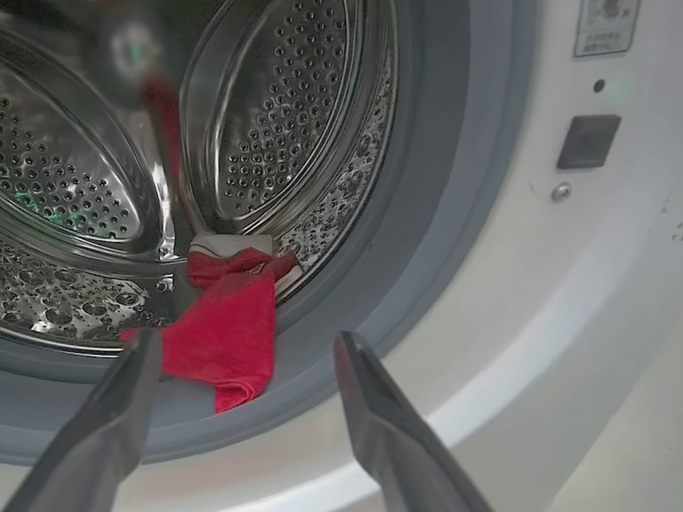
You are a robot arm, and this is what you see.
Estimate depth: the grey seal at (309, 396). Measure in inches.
Roughly 8.8 in.
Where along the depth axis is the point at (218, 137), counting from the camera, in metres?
Roughly 0.502 m from the viewpoint.
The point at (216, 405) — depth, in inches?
Approximately 8.4 in.
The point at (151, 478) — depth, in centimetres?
Close to 22.4 cm.
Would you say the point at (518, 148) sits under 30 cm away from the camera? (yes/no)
yes
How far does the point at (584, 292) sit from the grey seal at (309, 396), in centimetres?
Approximately 13.5 cm.
